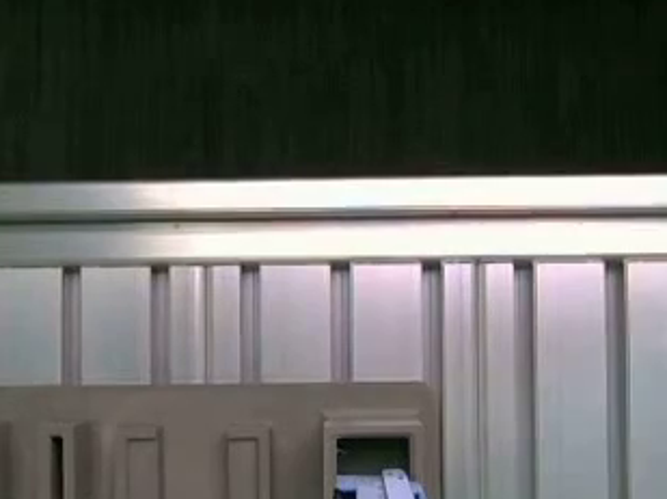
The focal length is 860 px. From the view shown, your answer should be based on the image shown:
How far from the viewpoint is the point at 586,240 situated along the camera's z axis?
1.224 ft

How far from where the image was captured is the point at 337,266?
37.6 cm

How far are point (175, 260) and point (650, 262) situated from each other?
8.19 inches

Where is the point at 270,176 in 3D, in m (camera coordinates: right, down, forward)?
(-0.087, -0.101, 1.208)

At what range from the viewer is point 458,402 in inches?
14.49

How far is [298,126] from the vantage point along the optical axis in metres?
1.213

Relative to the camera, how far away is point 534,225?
1.229 ft

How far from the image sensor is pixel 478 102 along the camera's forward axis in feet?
3.966

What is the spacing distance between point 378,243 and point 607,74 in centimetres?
93.9

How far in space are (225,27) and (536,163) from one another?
18.76 inches

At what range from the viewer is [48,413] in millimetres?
363

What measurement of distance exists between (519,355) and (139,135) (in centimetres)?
94.2

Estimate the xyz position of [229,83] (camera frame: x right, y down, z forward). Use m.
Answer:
(-0.145, -0.232, 1.222)

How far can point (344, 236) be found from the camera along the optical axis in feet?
1.235

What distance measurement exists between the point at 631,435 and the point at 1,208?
0.294 meters

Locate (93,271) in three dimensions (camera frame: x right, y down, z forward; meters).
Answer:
(-0.106, 0.010, 0.378)

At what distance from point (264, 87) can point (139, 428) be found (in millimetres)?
916

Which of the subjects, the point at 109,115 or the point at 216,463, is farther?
the point at 109,115

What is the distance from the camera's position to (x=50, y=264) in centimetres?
37.9

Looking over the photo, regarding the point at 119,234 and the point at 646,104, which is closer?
the point at 119,234

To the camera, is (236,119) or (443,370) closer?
(443,370)
